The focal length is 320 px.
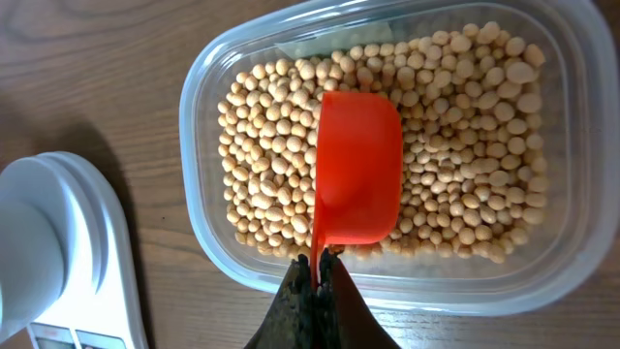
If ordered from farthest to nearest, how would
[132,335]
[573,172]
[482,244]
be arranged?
[132,335]
[482,244]
[573,172]

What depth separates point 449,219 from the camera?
0.442 feet

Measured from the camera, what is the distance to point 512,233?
0.119m

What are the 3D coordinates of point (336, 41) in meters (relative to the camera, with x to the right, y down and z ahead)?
(0.013, -0.055, 0.132)

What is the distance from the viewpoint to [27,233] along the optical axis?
0.762 ft

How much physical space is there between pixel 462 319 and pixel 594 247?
105 mm

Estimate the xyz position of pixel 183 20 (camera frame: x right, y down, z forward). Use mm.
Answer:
(-92, -113, 232)

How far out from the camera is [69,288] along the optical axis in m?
0.258

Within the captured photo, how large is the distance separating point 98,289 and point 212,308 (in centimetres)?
10.3

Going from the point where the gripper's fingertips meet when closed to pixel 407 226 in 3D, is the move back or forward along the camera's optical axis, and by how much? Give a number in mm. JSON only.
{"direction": "forward", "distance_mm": 47}

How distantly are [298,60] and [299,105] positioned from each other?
20 millimetres

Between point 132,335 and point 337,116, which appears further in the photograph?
point 132,335

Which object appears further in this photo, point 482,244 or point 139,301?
point 139,301

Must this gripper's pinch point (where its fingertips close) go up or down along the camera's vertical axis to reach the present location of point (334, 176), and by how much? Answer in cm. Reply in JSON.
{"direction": "up", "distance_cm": 3.4}

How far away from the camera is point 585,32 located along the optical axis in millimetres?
90

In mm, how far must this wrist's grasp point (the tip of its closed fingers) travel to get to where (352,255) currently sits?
45

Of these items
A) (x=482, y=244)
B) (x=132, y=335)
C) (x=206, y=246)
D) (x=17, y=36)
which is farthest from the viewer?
(x=17, y=36)

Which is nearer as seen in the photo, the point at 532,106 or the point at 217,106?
the point at 532,106

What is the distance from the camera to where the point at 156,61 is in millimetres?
246

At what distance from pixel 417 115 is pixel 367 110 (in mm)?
37

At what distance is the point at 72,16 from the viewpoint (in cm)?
28.0

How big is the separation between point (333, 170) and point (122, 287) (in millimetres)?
244

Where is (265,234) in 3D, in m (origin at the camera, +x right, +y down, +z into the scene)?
(-0.020, 0.030, 0.153)

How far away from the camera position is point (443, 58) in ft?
0.415

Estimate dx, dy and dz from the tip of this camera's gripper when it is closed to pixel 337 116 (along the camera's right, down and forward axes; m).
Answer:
(0.010, -0.053, 0.010)

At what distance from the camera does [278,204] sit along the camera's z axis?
0.151 meters

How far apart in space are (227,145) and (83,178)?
174mm
